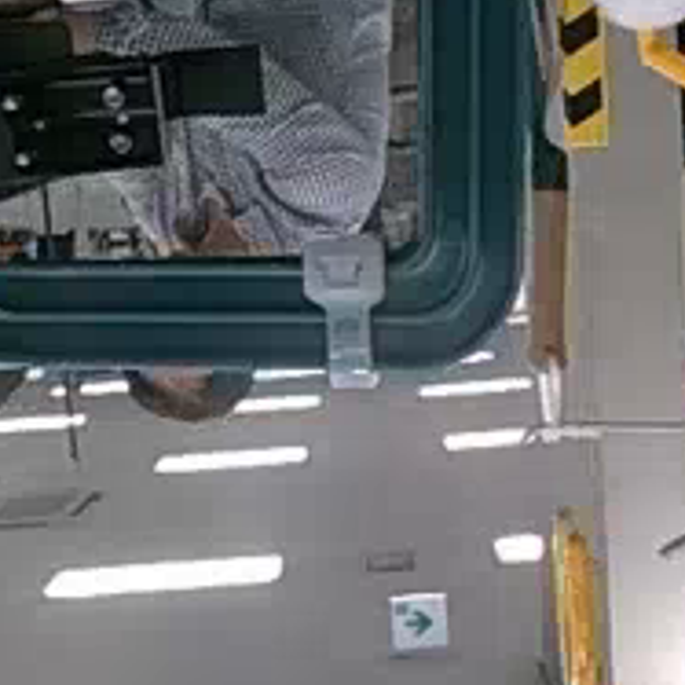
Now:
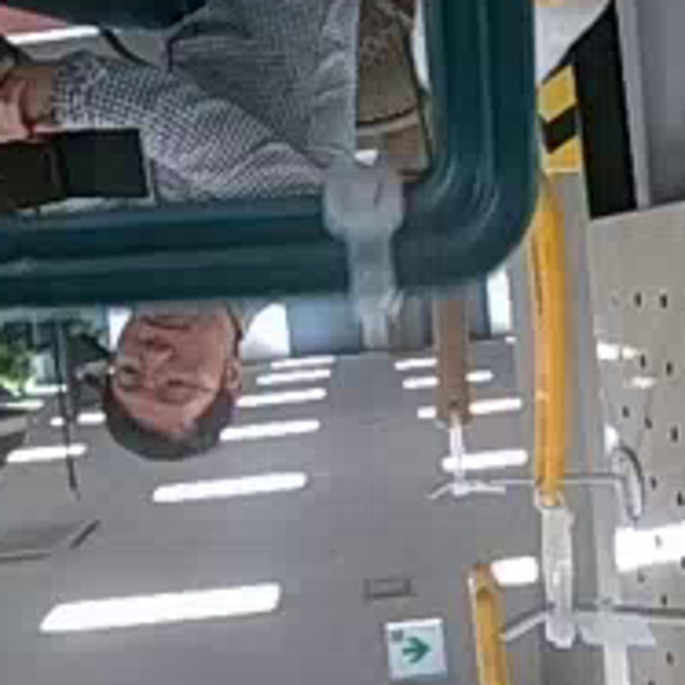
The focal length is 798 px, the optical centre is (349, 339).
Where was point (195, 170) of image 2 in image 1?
[236, 127]
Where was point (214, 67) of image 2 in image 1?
[250, 25]
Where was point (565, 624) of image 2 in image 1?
out of view
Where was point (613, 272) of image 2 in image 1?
out of view
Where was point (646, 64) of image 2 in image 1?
out of view
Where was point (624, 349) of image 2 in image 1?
out of view
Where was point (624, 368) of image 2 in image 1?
out of view
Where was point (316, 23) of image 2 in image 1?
out of view
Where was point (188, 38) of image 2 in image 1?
out of view
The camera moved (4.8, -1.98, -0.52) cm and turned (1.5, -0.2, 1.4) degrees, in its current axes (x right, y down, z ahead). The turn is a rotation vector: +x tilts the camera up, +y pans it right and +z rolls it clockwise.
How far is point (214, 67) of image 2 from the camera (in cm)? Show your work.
In image 1: (250, 25)
Lens distortion: small
Corrected for the turn = (250, 25) rotated by (-1.5, 0.2, -1.4) degrees = (246, 51)
Shift in x = 246 - 214 = 32 px
Pixels from centre = 246 - 349 = -103 px
Depth = (focal length * move right - pixels from centre * move ahead) / shift = (798 * 4.8 - (-103) * (-0.52)) / 32 = (3830.4 - 53.56) / 32 = 3776.84 / 32 = 118.0 cm
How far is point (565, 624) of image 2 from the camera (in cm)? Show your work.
In image 1: out of view, so can't triangulate
Depth by eye ~ 22.6 cm
